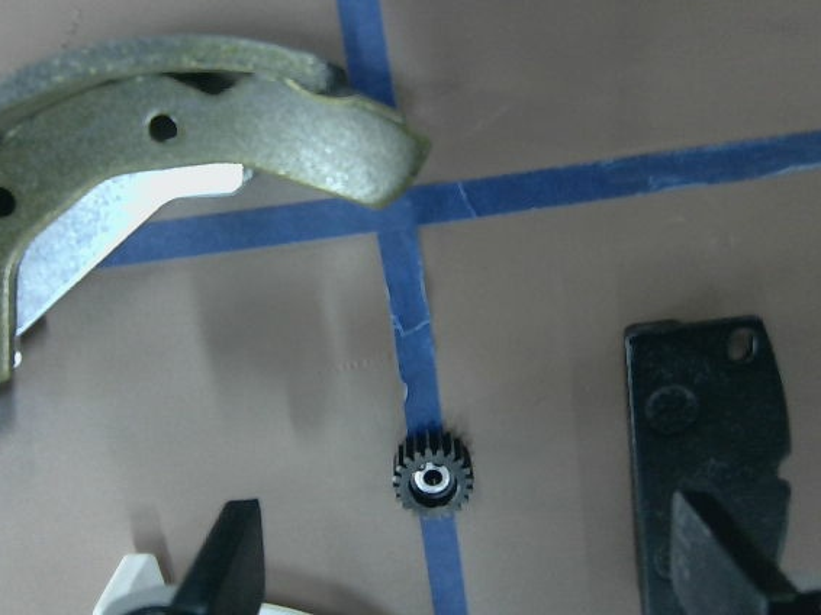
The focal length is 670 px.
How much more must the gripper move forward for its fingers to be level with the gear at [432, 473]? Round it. Approx. 0.02 m.
